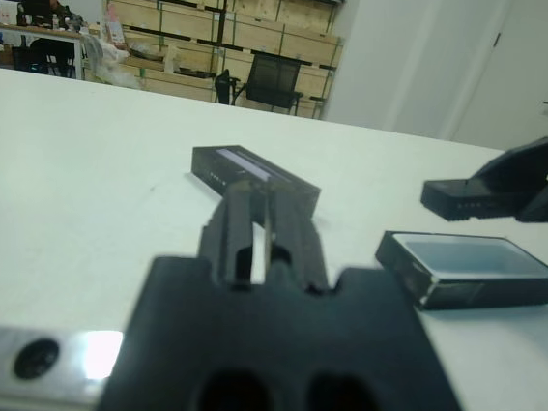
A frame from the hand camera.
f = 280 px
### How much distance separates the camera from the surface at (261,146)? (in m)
0.39

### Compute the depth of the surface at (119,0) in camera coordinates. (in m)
2.25

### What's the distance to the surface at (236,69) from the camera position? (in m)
2.57

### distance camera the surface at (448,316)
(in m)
0.16

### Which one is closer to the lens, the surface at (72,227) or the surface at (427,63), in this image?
surface at (72,227)

